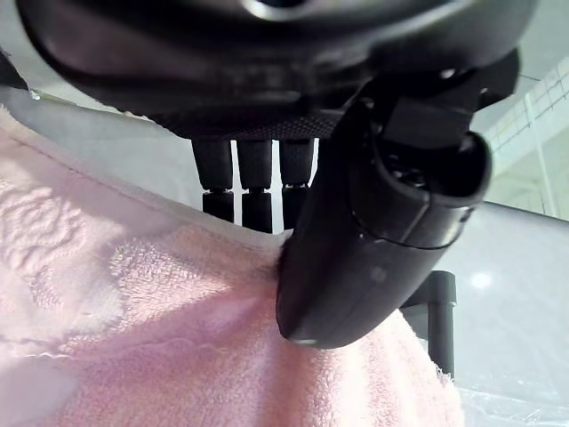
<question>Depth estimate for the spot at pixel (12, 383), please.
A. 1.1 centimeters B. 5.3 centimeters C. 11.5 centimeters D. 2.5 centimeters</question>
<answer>C</answer>
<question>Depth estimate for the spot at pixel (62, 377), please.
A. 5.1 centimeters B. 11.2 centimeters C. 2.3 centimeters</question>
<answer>B</answer>
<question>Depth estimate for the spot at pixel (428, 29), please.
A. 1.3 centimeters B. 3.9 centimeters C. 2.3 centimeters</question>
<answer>B</answer>
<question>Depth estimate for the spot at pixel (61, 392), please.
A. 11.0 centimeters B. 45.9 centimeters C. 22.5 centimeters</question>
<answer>A</answer>
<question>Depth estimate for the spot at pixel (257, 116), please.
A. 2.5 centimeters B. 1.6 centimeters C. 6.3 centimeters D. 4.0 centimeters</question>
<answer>C</answer>
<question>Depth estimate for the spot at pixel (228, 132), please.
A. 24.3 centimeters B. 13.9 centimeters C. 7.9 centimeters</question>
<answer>C</answer>
